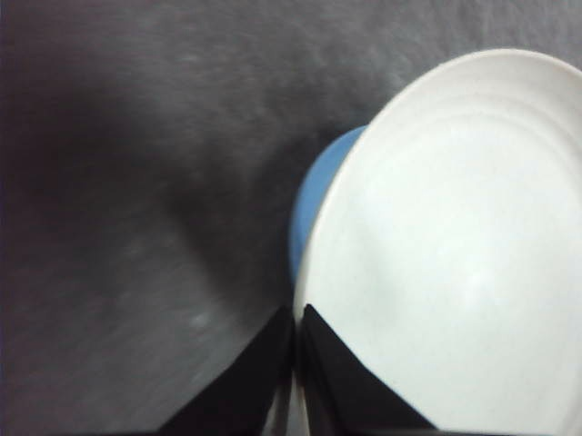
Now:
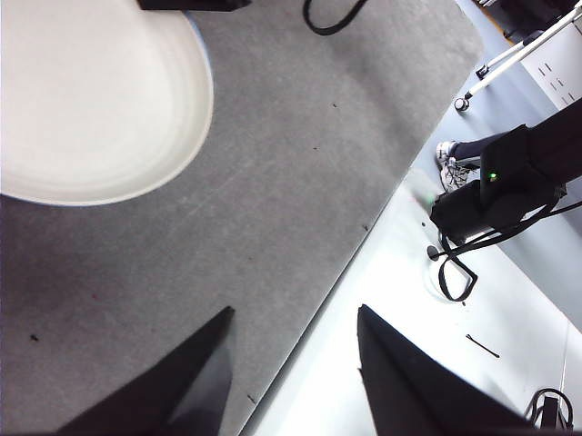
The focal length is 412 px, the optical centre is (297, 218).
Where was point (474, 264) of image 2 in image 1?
out of view
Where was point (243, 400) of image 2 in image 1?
out of view
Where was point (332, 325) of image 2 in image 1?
out of view
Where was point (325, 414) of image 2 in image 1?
out of view
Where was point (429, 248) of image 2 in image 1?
out of view
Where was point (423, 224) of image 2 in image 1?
out of view
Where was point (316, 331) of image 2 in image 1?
out of view
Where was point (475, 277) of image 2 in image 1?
out of view
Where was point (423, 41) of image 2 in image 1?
out of view
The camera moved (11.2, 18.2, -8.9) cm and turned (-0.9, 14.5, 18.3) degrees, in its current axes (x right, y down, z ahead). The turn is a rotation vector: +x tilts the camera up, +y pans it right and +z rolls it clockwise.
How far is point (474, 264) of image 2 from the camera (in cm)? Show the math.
Same point in image 1: out of view, so can't triangulate
Estimated depth ≈ 53.8 cm
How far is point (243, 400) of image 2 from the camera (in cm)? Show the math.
Same point in image 1: out of view, so can't triangulate
Estimated depth ≈ 31.7 cm
